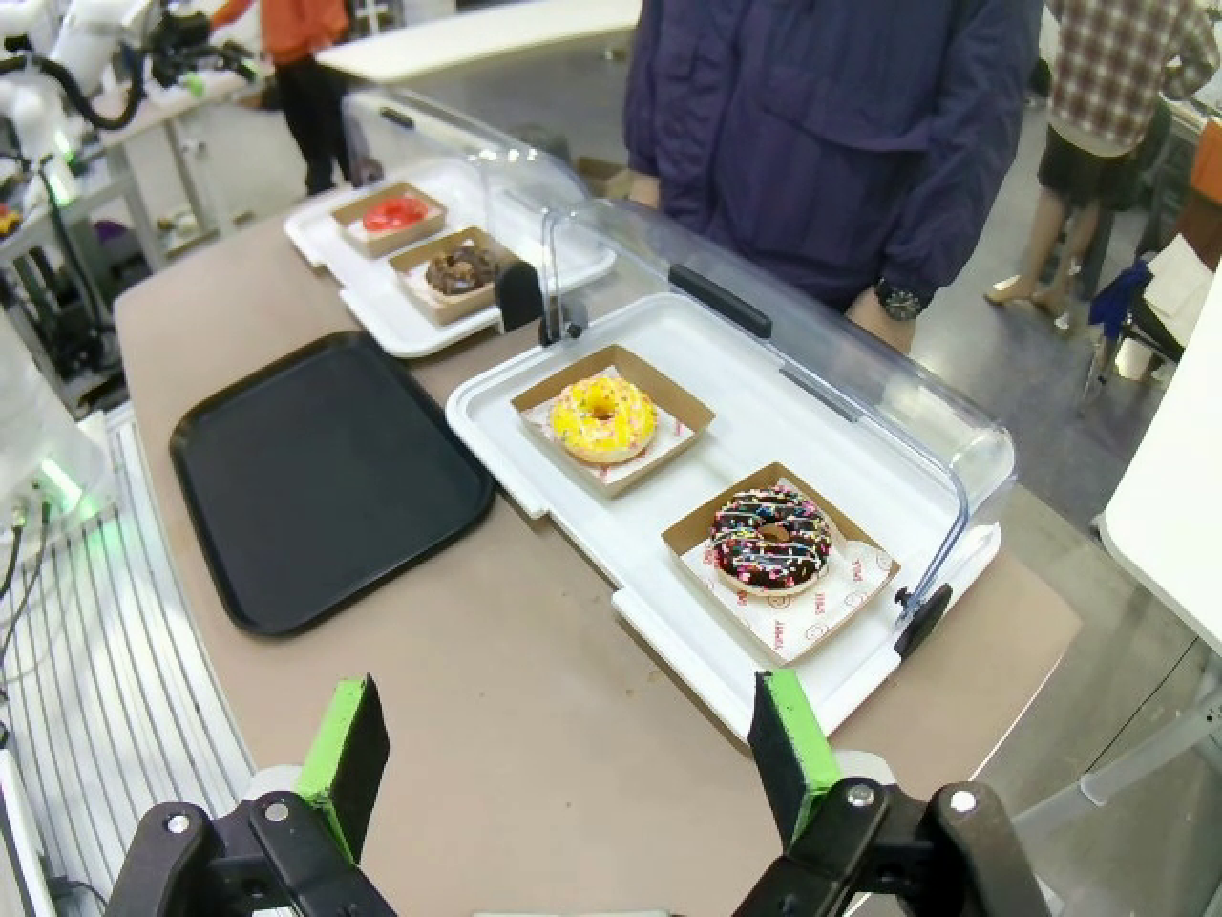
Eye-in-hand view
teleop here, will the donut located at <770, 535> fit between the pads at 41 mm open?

No

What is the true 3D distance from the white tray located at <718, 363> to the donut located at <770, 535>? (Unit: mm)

250 mm

